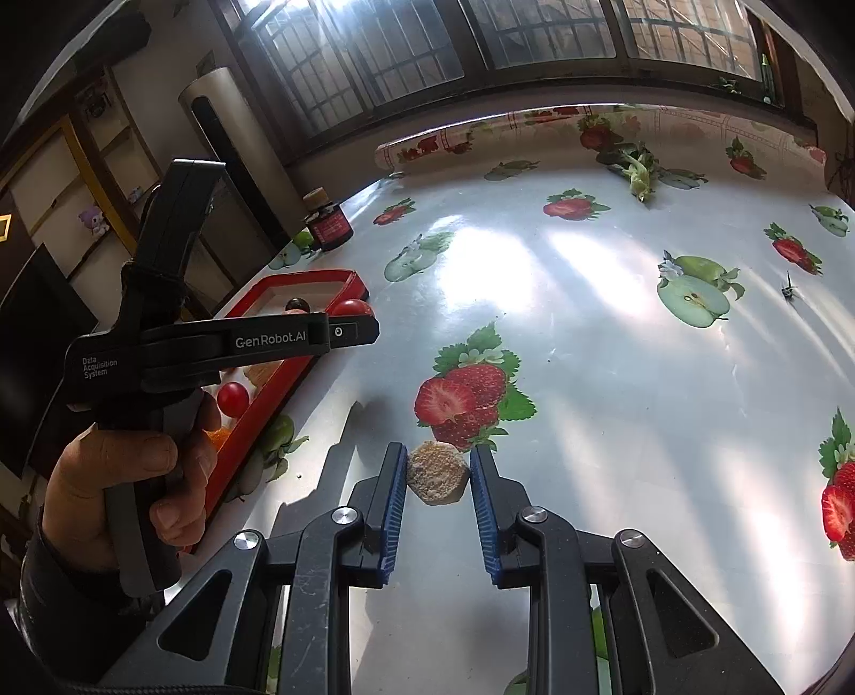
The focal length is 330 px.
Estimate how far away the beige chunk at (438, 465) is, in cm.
12.4
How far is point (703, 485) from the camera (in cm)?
11.3
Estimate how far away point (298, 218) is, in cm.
181.1
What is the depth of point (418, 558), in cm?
14.4
